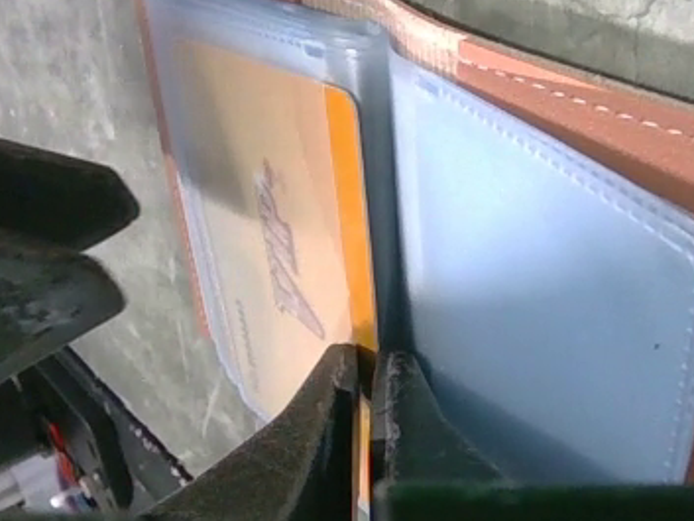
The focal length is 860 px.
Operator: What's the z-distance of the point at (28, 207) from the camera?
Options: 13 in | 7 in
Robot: 7 in
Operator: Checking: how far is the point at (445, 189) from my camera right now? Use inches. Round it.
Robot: 5 in
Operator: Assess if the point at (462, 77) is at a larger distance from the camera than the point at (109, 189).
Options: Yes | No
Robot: No
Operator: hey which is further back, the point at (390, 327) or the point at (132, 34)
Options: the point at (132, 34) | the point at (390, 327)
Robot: the point at (132, 34)
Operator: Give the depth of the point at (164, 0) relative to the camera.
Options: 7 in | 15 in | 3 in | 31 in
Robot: 7 in
